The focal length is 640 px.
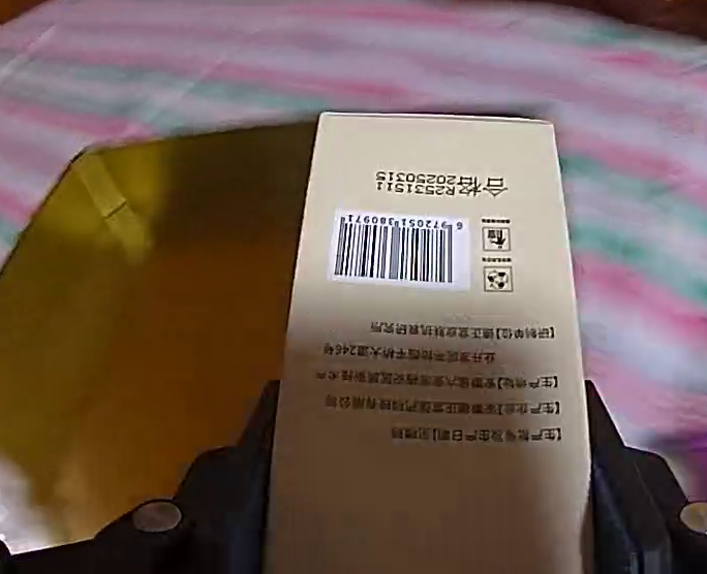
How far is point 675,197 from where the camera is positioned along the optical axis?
0.976ft

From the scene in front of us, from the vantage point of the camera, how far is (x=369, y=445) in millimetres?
92

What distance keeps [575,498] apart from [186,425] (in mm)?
234

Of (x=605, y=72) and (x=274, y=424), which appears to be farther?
(x=605, y=72)

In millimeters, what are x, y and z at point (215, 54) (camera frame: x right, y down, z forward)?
(-124, -200, 520)

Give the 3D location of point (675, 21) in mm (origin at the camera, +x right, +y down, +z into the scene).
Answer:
(230, -190, 387)

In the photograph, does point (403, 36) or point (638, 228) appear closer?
point (638, 228)

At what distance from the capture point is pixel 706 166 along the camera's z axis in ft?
1.00

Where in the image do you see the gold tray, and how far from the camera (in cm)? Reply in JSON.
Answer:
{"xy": [112, 331], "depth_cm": 33.8}

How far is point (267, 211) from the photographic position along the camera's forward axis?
1.137ft

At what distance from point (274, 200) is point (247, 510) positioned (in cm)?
27.1

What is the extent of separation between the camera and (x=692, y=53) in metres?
0.36

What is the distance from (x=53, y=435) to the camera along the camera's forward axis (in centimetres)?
29.7

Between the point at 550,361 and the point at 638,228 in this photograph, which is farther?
the point at 638,228

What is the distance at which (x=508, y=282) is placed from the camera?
0.334ft

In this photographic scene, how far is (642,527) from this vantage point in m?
0.07

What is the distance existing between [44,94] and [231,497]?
0.61 metres

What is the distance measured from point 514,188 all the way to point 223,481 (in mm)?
69
